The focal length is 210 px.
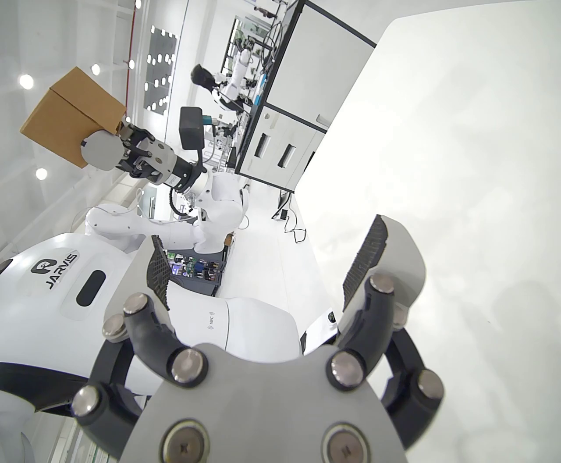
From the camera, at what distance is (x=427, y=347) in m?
0.269

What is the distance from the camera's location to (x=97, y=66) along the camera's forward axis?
4.210 meters

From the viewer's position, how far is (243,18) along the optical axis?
15.383 ft

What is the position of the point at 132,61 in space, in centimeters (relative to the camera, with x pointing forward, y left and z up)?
(517.2, 376.0, 422.5)

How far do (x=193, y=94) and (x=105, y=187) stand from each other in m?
3.569

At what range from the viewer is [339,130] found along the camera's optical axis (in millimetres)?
649

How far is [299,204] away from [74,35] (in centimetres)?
566.0

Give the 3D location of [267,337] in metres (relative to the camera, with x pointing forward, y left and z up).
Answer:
(0.455, 0.018, -0.251)

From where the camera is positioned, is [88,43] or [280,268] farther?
[88,43]

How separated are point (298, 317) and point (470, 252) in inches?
65.36

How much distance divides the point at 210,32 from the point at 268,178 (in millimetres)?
6121

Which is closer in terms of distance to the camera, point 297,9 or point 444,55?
point 444,55

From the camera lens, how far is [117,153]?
0.282 meters

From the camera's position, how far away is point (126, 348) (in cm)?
7.2

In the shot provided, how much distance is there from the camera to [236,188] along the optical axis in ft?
1.493

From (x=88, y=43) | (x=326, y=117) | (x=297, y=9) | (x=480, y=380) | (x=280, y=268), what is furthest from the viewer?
(x=88, y=43)

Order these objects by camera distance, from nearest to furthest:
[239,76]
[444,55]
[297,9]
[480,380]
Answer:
[480,380]
[444,55]
[297,9]
[239,76]

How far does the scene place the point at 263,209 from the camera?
3.551 meters

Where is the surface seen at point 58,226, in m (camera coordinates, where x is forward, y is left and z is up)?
(4.263, 4.700, -0.093)

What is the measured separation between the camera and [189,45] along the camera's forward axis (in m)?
5.119

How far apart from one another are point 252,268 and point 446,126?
306.9cm

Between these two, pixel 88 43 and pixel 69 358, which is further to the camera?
pixel 88 43

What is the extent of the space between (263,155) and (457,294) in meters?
0.940
